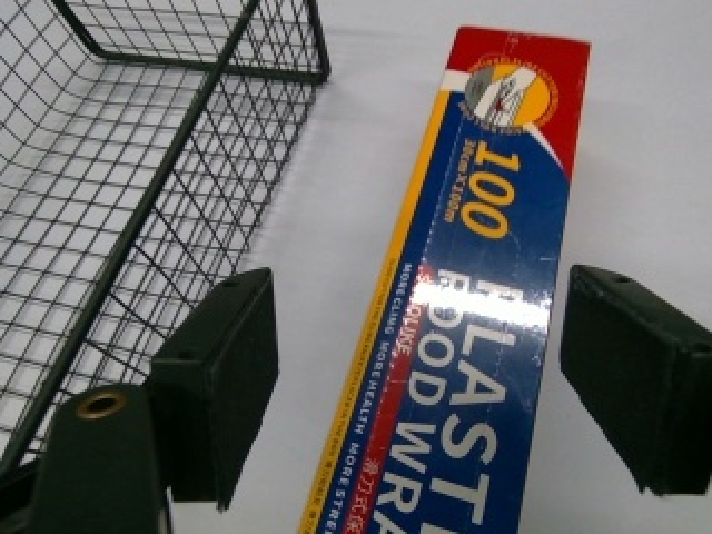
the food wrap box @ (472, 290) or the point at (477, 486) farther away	the food wrap box @ (472, 290)
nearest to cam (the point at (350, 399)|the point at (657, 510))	the point at (350, 399)
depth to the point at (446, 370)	5 inches
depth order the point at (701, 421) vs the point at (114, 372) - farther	the point at (114, 372)
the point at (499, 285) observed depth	5 inches
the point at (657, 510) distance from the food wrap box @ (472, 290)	4 inches
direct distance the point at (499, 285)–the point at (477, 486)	2 inches
